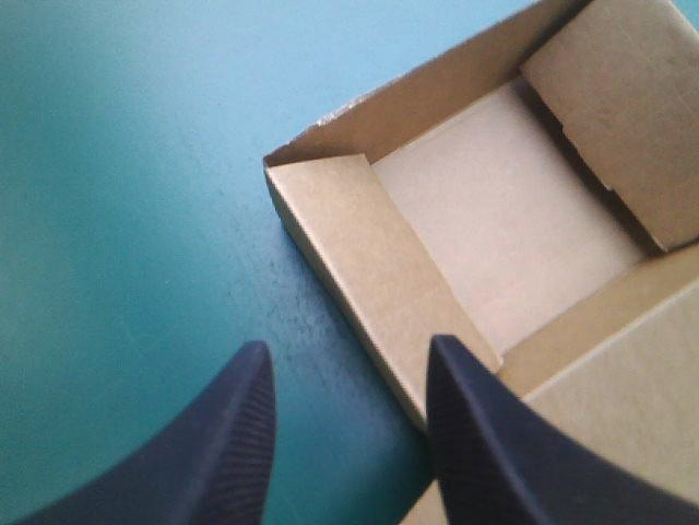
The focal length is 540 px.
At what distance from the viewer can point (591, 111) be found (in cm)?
39.6

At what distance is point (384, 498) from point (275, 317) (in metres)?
0.144

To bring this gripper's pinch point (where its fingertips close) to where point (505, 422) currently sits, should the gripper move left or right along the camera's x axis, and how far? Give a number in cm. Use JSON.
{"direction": "right", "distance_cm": 2.2}

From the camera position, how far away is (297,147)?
30.8 centimetres

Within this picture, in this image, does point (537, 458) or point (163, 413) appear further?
point (163, 413)

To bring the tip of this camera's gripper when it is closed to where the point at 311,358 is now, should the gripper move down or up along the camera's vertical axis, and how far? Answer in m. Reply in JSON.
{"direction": "down", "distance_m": 0.058}

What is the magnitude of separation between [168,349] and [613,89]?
14.18 inches

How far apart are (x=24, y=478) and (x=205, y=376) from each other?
0.134 metres

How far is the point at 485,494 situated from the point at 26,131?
47.4cm

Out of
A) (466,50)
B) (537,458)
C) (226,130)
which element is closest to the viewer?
(537,458)

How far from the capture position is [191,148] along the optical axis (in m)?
0.439

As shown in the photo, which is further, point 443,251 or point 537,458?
point 443,251

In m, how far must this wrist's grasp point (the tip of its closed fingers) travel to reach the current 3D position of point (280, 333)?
0.284

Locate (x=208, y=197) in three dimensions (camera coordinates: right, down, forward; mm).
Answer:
(-108, -30, 427)

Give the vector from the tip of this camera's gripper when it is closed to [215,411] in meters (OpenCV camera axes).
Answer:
(-0.022, -0.004, -0.034)

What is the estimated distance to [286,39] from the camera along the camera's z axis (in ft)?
1.544

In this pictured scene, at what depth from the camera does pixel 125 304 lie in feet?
1.319

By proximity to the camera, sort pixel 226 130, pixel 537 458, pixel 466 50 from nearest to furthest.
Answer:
pixel 537 458
pixel 466 50
pixel 226 130

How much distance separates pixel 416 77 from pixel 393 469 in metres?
0.259

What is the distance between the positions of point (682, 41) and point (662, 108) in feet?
0.146

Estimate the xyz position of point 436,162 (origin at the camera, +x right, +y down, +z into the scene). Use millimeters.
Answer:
(73, -59, 434)

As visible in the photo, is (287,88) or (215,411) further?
(287,88)

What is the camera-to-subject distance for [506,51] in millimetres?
370

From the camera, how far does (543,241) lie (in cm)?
41.7

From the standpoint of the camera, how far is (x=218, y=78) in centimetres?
45.8

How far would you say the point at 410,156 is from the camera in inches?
17.12

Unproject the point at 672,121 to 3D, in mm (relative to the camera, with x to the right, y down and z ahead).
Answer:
(206, -72, 344)
